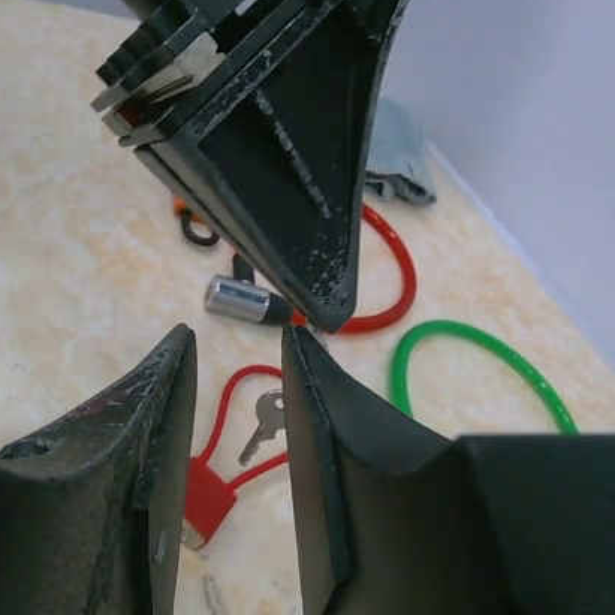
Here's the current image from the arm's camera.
[INFO] the silver key at (x=268, y=409) left/right of gripper: Right
[INFO] fingertips to the silver key at (x=268, y=409) along approach axis: 8.7 cm
